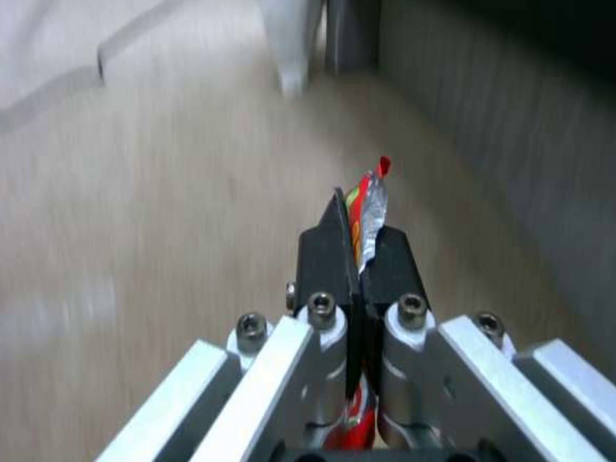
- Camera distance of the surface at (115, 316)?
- 10.7 in
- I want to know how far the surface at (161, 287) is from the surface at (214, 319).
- 2.0 in
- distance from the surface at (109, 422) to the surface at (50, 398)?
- 1.8 in
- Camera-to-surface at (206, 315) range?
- 11.1 in
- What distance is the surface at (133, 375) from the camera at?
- 9.7 in
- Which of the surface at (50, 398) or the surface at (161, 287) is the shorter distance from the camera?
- the surface at (50, 398)
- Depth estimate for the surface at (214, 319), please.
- 11.1 in
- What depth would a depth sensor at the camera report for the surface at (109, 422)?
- 9.0 in
